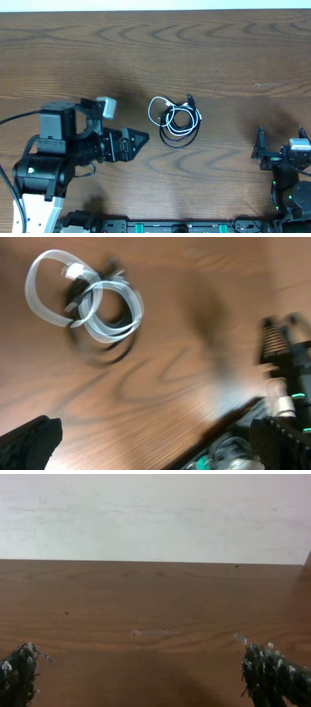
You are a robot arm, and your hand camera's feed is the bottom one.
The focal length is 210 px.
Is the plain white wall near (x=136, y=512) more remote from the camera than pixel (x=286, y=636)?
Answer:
yes
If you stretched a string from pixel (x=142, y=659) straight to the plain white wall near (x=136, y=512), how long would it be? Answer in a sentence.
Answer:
The distance separating pixel (x=142, y=659) and the plain white wall near (x=136, y=512) is roughly 390 mm.
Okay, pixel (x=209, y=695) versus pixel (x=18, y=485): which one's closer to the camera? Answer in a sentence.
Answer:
Of pixel (x=209, y=695) and pixel (x=18, y=485), the one in front from the camera's view is pixel (x=209, y=695).
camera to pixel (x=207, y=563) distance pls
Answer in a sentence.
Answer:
Along the camera's viewing axis, pixel (x=207, y=563) is 651 mm out.
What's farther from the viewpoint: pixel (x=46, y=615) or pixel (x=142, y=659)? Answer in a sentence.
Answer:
For pixel (x=46, y=615) versus pixel (x=142, y=659), the deeper object is pixel (x=46, y=615).
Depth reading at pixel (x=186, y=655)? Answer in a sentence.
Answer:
The depth of pixel (x=186, y=655) is 327 mm.
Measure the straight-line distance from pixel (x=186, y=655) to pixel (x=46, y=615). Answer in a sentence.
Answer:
Measured point to point, pixel (x=186, y=655) and pixel (x=46, y=615) are 258 mm apart.
